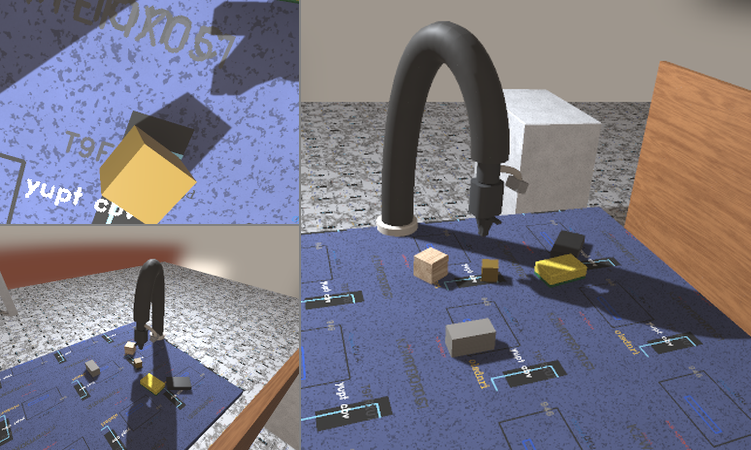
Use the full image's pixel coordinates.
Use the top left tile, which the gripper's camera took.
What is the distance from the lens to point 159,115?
0.565 feet

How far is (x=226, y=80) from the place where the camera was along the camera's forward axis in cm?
17.5

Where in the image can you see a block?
(144, 177)

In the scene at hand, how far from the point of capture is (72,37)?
0.155m

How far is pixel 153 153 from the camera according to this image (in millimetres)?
142

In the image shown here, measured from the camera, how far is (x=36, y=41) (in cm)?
15.2

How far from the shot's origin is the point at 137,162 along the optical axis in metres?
0.141

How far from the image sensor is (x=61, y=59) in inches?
6.14
